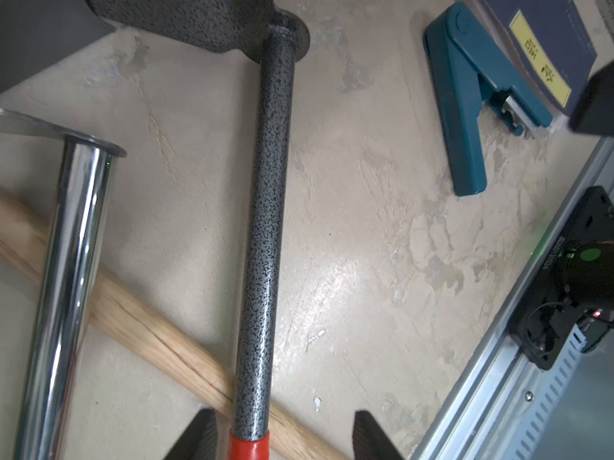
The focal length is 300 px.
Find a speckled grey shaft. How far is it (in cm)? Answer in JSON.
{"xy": [280, 45], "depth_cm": 18.4}
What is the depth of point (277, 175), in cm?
18.6
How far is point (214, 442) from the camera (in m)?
0.085
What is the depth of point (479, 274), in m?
0.286
